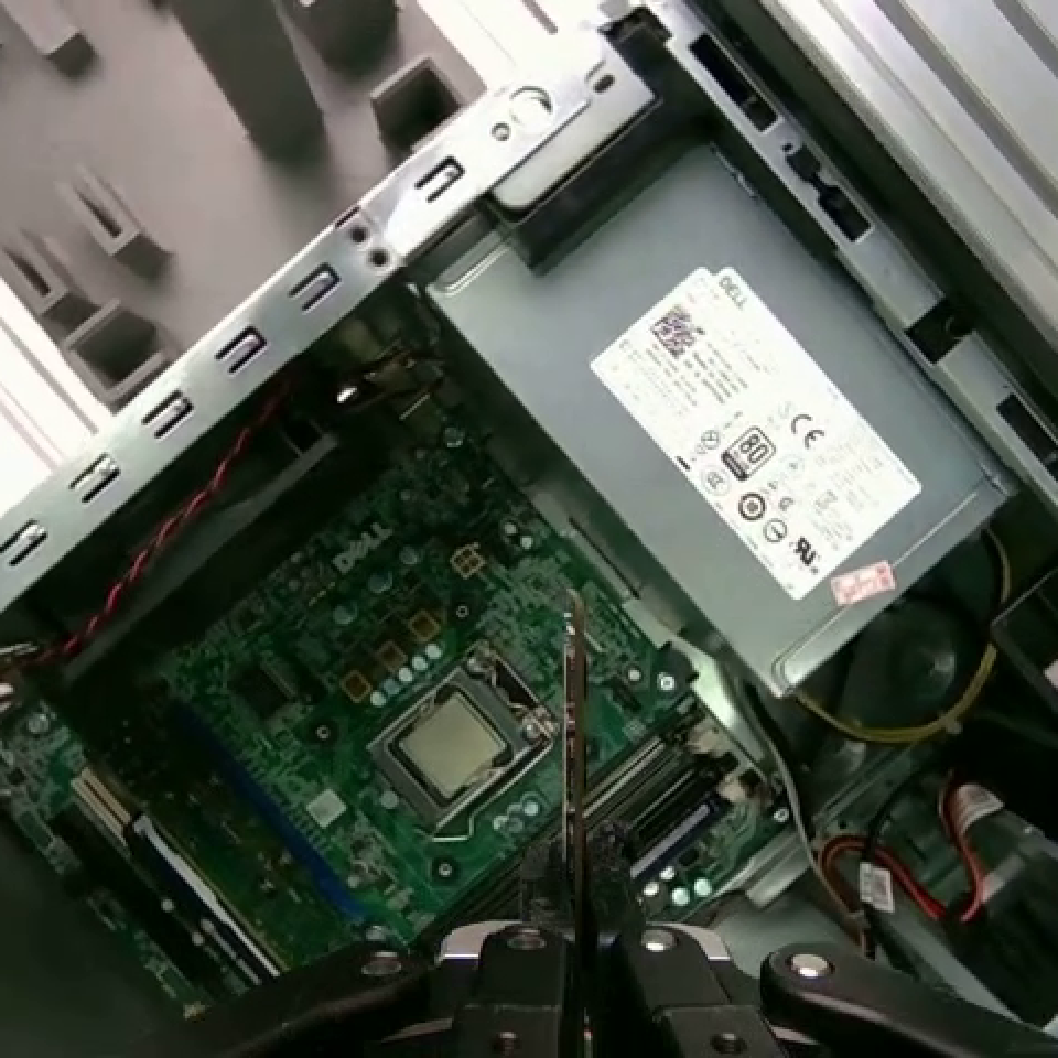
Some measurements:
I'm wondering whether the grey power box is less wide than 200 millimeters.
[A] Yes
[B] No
[A] Yes
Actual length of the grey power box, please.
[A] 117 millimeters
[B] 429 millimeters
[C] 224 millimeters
[A] 117 millimeters
